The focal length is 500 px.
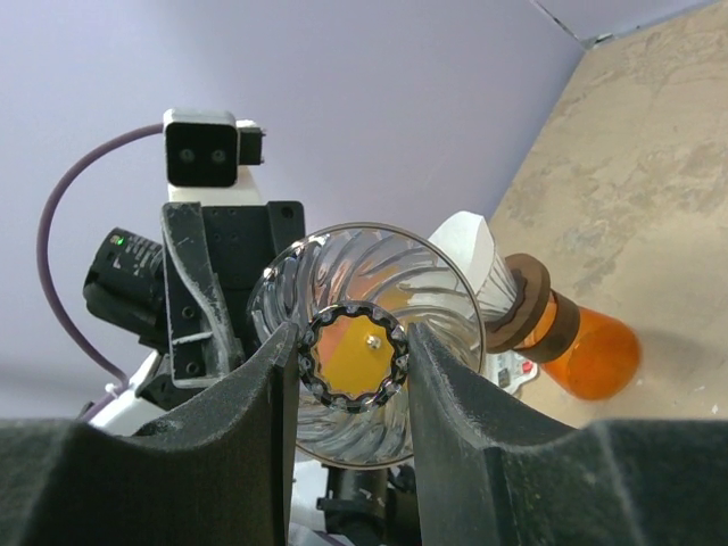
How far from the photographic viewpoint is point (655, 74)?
65.6 centimetres

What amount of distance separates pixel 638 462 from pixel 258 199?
0.293 m

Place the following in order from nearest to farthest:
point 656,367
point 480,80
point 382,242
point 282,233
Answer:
point 382,242
point 282,233
point 656,367
point 480,80

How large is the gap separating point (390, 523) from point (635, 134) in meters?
0.564

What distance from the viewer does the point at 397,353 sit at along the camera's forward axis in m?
0.147

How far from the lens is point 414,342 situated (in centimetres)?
12.8

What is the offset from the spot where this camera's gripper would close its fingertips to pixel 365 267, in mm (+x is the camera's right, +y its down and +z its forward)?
(4, -20, 45)

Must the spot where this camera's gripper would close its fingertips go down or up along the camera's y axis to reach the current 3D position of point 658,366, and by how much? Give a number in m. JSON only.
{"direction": "down", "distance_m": 0.068}

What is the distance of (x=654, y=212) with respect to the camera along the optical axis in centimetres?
54.3

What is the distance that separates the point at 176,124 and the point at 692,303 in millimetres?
456

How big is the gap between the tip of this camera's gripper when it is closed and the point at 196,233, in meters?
0.147

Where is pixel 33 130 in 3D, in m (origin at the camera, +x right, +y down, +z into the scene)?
(-0.454, -0.196, 0.669)

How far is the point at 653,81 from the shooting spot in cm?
65.1

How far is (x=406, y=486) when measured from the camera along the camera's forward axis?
658 millimetres

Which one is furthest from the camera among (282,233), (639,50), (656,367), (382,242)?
(639,50)

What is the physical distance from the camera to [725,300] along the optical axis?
1.397ft

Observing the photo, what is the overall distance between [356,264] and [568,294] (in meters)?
0.473

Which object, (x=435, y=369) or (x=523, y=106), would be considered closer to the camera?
(x=435, y=369)

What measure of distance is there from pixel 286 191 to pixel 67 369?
42.5cm

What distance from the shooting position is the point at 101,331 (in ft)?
2.390

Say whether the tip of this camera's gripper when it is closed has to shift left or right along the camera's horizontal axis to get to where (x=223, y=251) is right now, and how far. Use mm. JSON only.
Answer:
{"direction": "left", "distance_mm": 77}

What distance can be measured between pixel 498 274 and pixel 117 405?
0.356 m

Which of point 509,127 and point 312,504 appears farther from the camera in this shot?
point 509,127

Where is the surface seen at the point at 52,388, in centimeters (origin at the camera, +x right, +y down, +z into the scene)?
(-46.8, 17.3, 72.9)

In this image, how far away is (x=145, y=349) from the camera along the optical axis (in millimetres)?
746

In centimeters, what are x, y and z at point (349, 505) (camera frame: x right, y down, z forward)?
(-1.5, 24.5, 51.5)

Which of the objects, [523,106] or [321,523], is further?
[523,106]
